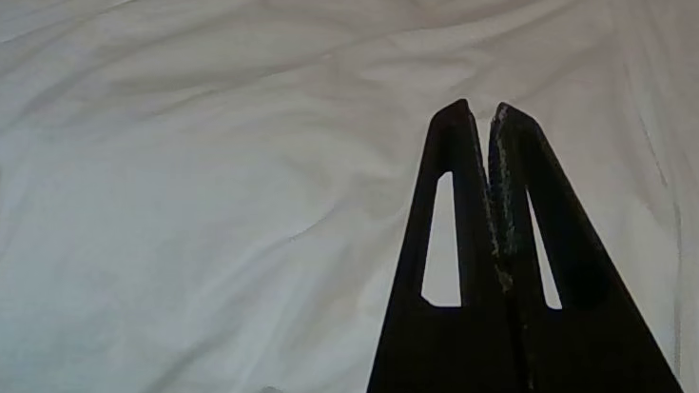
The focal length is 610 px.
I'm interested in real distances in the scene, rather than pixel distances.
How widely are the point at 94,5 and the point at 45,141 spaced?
15.1cm

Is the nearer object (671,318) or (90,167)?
(671,318)

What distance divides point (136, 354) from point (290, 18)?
0.273 meters

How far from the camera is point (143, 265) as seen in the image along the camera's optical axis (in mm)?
393

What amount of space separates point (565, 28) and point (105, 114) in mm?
331

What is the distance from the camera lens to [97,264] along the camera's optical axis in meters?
0.397

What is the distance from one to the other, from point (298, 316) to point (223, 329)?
4.5 centimetres

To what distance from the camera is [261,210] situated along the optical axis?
0.389 meters

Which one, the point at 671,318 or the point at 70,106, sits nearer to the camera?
the point at 671,318

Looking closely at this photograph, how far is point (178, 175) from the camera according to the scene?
0.402 metres

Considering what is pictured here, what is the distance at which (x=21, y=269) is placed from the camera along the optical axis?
1.330ft

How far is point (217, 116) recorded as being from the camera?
1.365ft

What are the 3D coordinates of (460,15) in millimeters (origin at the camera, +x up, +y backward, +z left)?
(156, -512, -96)

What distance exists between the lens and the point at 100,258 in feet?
1.304

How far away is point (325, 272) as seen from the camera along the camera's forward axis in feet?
1.227

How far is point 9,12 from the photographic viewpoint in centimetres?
52.5

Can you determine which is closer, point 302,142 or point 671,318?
point 671,318

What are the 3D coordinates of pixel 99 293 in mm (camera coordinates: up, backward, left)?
(-57, -395, 146)

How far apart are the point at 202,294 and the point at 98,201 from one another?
3.49 inches

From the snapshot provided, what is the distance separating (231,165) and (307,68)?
0.095 meters

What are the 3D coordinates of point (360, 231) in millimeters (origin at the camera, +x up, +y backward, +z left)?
(-21, -375, -8)
